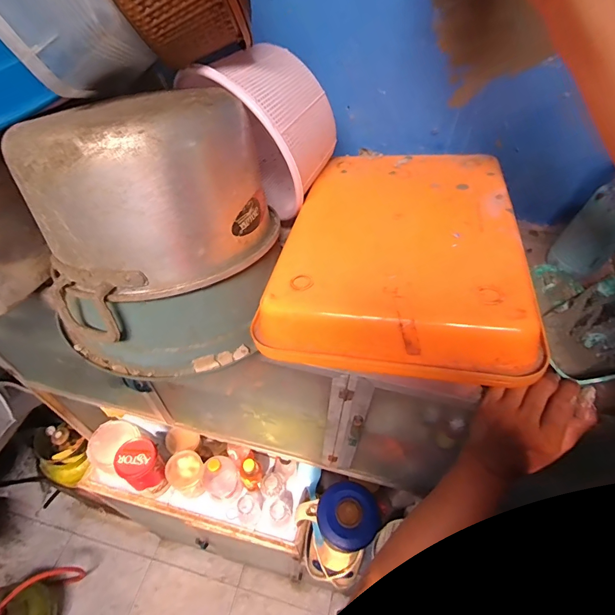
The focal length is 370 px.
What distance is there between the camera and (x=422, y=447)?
544 millimetres

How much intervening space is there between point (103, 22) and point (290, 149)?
0.616ft

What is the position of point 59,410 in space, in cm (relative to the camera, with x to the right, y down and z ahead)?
(-61.1, 25.3, 91.5)

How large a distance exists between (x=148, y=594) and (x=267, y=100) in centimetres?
202.2

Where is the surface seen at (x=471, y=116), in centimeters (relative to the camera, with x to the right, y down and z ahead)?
(21.7, -25.2, 49.0)

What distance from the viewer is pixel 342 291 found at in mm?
345

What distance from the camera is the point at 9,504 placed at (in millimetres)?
1776

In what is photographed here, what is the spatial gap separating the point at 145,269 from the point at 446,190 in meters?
0.35

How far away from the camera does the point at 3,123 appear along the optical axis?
319 millimetres

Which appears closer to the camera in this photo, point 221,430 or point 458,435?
point 458,435

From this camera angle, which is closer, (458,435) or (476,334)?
(476,334)

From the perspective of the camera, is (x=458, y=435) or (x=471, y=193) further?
(x=458, y=435)

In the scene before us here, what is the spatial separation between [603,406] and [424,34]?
475mm

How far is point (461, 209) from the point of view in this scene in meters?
0.41

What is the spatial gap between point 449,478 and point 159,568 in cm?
179.6

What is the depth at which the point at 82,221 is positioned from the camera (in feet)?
1.05

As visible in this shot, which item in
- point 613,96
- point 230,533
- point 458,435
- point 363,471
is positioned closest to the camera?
point 613,96

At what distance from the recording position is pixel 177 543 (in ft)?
5.67

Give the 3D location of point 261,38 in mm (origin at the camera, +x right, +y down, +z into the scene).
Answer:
(-59, -342, 471)

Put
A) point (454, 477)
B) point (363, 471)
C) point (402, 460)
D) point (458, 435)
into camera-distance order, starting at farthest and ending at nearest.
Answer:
point (363, 471)
point (402, 460)
point (458, 435)
point (454, 477)

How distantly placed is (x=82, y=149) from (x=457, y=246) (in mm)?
336

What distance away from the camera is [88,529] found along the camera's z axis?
5.902 ft

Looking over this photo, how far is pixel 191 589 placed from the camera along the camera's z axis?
167.1 centimetres
